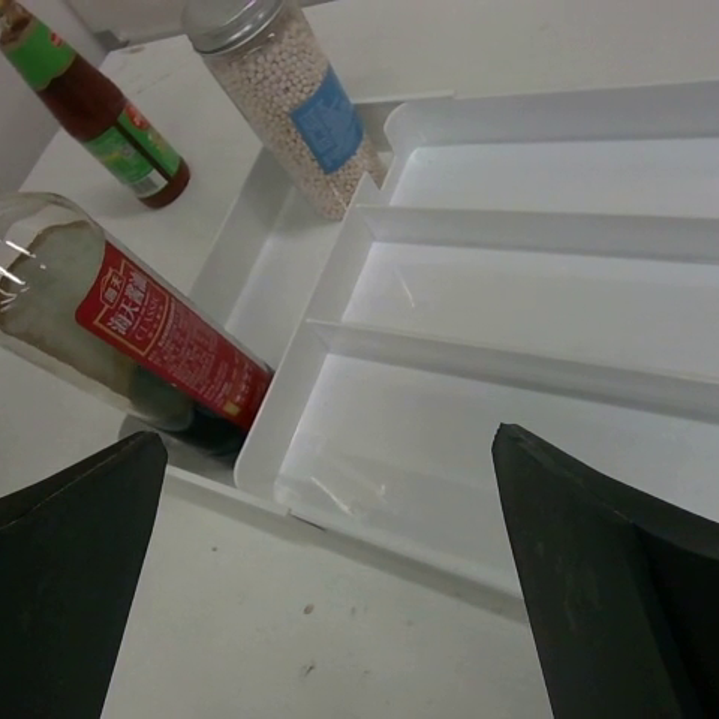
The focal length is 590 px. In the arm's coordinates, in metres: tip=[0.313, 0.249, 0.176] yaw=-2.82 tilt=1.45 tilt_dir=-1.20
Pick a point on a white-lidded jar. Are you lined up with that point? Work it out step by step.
White-lidded jar: pixel (259, 48)
Going straight down, the gripper lands at: (482, 569)
Offset right in the image: about -0.045 m
Offset up in the image: about 0.232 m
Image right, in the arm's axes = (cos(yaw), sin(yaw)) = (cos(-2.82), sin(-2.82)) = (-0.949, -0.316)
Image up, in the arm's axes = (-sin(yaw), cos(yaw)) = (0.316, -0.949)
Move = offset right * image right + offset up * image up = -0.045 * (-0.949, -0.316) + 0.232 * (0.316, -0.949) = (0.116, -0.206) m
Goal = tip + move = (0.313, 0.249) + (0.116, -0.206) = (0.429, 0.043) m
Length of the move = sqrt(0.116^2 + (-0.206)^2) = 0.236 m
Lined up (within 0.02 m)? 0.236 >= 0.02, so no
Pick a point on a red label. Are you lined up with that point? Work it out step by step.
Red label: pixel (126, 307)
Going straight down, the gripper lands at: (482, 569)
Offset right in the image: about -0.098 m
Offset up in the image: about 0.085 m
Image right, in the arm's axes = (cos(yaw), sin(yaw)) = (cos(-2.82), sin(-2.82)) = (-0.949, -0.316)
Image up, in the arm's axes = (-sin(yaw), cos(yaw)) = (0.316, -0.949)
Move = offset right * image right + offset up * image up = -0.098 * (-0.949, -0.316) + 0.085 * (0.316, -0.949) = (0.120, -0.050) m
Goal = tip + move = (0.313, 0.249) + (0.120, -0.050) = (0.433, 0.199) m
Length of the move = sqrt(0.120^2 + (-0.050)^2) = 0.130 m
Lined up (within 0.02 m)? 0.130 >= 0.02, so no
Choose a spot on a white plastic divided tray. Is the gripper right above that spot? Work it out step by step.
White plastic divided tray: pixel (586, 268)
Going straight down, the gripper lands at: (482, 569)
Offset right in the image: about 0.077 m
Offset up in the image: about 0.144 m
Image right, in the arm's axes = (cos(yaw), sin(yaw)) = (cos(-2.82), sin(-2.82)) = (-0.949, -0.316)
Image up, in the arm's axes = (-sin(yaw), cos(yaw)) = (0.316, -0.949)
Move = offset right * image right + offset up * image up = 0.077 * (-0.949, -0.316) + 0.144 * (0.316, -0.949) = (-0.028, -0.161) m
Goal = tip + move = (0.313, 0.249) + (-0.028, -0.161) = (0.285, 0.088) m
Length of the move = sqrt((-0.028)^2 + (-0.161)^2) = 0.163 m
Lined up (within 0.02 m)? 0.163 >= 0.02, so no
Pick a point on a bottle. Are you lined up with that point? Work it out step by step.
Bottle: pixel (93, 111)
Going straight down, the gripper lands at: (482, 569)
Offset right in the image: about -0.217 m
Offset up in the image: about 0.329 m
Image right, in the arm's axes = (cos(yaw), sin(yaw)) = (cos(-2.82), sin(-2.82)) = (-0.949, -0.316)
Image up, in the arm's axes = (-sin(yaw), cos(yaw)) = (0.316, -0.949)
Move = offset right * image right + offset up * image up = -0.217 * (-0.949, -0.316) + 0.329 * (0.316, -0.949) = (0.310, -0.244) m
Goal = tip + move = (0.313, 0.249) + (0.310, -0.244) = (0.623, 0.005) m
Length of the move = sqrt(0.310^2 + (-0.244)^2) = 0.395 m
Lined up (within 0.02 m)? 0.395 >= 0.02, so no
